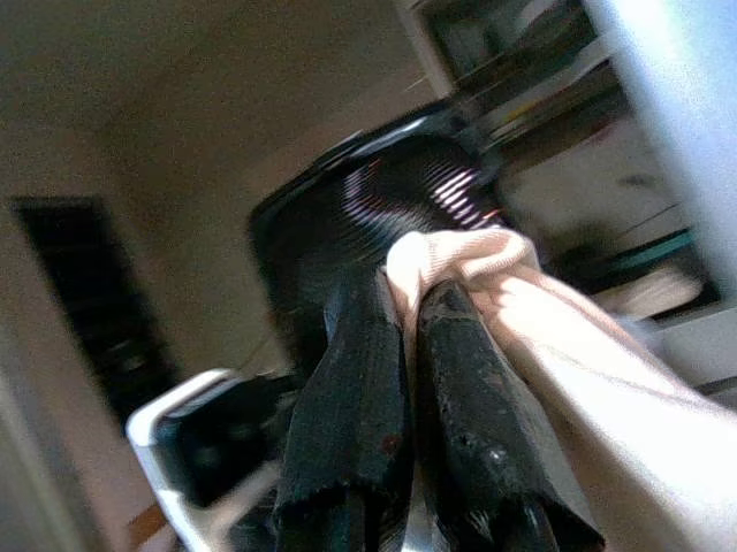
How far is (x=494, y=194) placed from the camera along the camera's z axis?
68.1cm

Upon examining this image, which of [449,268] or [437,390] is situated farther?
[449,268]

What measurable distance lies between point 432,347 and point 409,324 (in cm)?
1.0

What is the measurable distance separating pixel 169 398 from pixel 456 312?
147 mm

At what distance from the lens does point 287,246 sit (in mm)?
898

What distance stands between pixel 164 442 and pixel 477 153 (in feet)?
2.10

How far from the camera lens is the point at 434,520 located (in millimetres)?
63

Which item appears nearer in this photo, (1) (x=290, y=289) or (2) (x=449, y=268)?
(2) (x=449, y=268)

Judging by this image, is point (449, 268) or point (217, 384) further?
point (217, 384)

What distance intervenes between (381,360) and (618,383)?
0.04 metres

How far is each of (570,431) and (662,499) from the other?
0.01 metres

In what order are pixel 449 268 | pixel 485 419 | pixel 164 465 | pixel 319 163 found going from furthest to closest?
pixel 319 163 → pixel 164 465 → pixel 449 268 → pixel 485 419

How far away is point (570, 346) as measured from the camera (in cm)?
8.7

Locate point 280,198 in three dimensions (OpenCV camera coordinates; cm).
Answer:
(-17.4, -14.3, 92.0)

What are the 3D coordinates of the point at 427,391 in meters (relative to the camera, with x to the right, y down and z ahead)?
(0.008, 0.017, 0.067)

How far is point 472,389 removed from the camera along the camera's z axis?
0.202ft

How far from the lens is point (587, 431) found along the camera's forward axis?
75mm

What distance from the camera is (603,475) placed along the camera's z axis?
72 mm

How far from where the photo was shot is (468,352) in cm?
6.7

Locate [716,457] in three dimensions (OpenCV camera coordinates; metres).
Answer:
(0.050, 0.027, 0.067)

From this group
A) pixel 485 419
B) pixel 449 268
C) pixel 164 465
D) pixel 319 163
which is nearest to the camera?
pixel 485 419

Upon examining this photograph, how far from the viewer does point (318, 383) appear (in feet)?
0.21
